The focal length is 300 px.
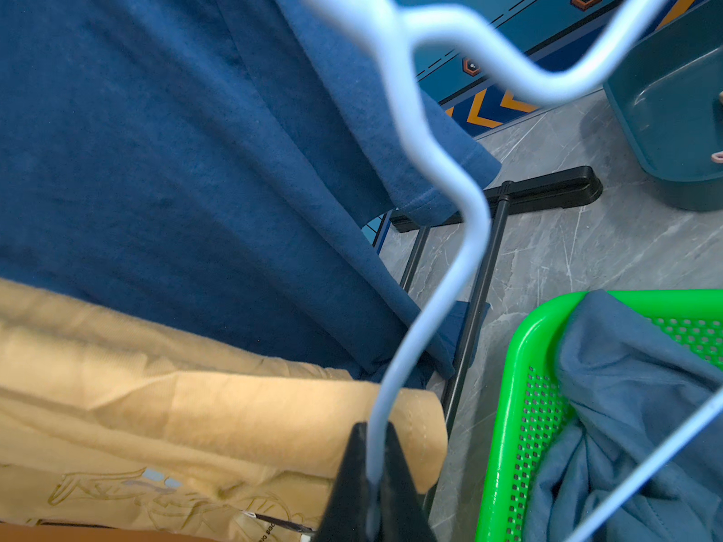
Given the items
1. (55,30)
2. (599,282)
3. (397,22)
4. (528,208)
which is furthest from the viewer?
(528,208)

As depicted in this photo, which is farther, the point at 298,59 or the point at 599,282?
the point at 599,282

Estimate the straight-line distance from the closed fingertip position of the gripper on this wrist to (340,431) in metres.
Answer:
0.011

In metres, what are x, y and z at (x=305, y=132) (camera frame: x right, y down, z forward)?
(-0.036, -0.086, 0.202)

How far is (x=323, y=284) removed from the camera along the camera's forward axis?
288 mm

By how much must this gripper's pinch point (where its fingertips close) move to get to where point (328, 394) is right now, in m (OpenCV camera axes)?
(-0.015, -0.011, 0.004)

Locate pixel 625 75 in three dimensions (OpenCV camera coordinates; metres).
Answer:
(0.361, -0.250, 0.393)

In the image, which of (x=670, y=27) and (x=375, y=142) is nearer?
(x=375, y=142)

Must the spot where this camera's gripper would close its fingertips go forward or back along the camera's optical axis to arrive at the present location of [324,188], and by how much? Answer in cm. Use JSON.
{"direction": "forward", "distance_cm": 12.2}

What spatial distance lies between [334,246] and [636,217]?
0.369 meters

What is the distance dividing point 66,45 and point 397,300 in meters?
0.262

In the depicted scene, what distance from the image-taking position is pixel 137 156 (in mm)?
209

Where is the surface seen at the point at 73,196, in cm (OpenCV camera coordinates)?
(-21.7, -5.3, 23.9)

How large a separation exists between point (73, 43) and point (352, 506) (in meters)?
0.242

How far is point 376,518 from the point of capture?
6.2cm

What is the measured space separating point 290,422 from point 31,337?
3.12 inches

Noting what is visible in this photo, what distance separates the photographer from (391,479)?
0.230 feet

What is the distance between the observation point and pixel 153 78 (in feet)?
0.578

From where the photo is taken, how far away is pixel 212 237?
0.852ft

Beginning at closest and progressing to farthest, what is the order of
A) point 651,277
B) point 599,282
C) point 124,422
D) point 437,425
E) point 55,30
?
1. point 124,422
2. point 437,425
3. point 55,30
4. point 651,277
5. point 599,282

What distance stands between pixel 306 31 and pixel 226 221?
0.137 meters

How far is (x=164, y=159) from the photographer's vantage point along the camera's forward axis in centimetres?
20.5

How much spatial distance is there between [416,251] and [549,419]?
0.355 m

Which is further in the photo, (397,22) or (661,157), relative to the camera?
(661,157)

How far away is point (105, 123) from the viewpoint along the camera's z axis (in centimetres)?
19.6

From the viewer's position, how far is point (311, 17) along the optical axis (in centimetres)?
14.5

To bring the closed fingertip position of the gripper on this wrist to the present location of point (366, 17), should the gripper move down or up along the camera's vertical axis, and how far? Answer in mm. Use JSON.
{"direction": "up", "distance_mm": 84}
